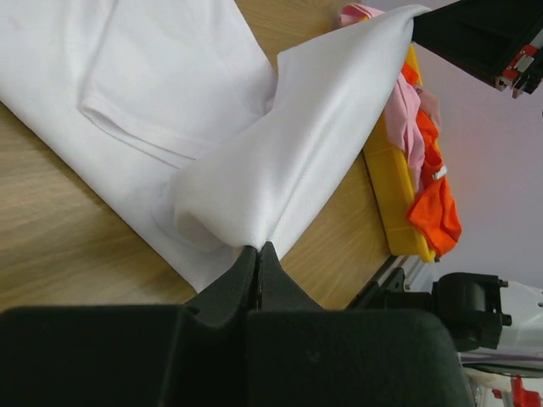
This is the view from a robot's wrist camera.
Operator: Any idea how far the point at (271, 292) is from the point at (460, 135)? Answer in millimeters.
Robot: 692
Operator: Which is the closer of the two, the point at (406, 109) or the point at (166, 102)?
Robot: point at (166, 102)
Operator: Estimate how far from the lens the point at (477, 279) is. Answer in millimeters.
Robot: 406
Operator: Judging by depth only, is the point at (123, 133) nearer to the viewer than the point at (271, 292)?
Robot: no
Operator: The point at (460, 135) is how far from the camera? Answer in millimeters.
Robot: 650
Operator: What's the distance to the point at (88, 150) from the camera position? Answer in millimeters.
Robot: 202
